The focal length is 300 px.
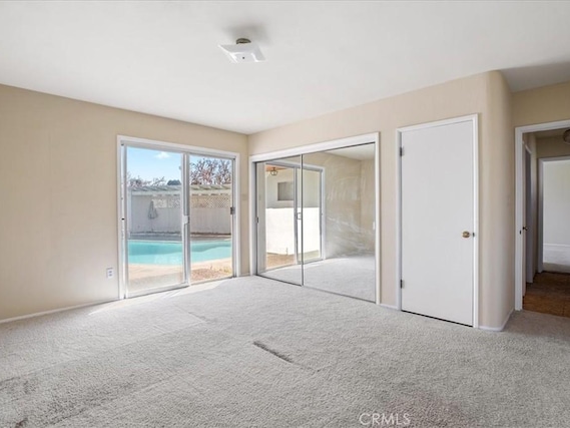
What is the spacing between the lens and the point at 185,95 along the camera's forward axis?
143 inches

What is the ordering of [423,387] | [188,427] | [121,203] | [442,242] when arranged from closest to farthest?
[188,427]
[423,387]
[442,242]
[121,203]

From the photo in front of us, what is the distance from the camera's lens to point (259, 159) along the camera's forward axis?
5.42 meters

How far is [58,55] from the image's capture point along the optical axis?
2645mm

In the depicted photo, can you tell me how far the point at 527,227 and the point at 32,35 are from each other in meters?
6.11

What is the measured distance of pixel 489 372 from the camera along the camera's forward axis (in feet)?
7.30

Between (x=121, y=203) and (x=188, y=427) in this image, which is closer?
(x=188, y=427)

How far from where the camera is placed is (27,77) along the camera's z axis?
3.08 m

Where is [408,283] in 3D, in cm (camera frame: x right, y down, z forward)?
(144, 81, 356)

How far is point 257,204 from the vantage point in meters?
5.60

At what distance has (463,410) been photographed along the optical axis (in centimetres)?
182

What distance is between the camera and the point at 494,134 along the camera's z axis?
9.86 ft

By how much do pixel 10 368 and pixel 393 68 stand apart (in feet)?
13.6

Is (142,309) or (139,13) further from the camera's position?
(142,309)

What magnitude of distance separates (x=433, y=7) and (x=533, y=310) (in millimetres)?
3546

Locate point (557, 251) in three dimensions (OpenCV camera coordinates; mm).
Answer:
(6777, 922, 7586)

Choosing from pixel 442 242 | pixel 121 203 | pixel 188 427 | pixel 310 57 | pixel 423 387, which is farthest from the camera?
pixel 121 203

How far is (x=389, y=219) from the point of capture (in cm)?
371

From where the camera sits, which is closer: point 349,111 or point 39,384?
point 39,384

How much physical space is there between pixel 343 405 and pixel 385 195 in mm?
2482

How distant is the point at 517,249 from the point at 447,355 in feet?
6.61

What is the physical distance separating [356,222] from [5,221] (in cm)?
416

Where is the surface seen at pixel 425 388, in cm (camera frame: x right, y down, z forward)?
(94, 117, 204)
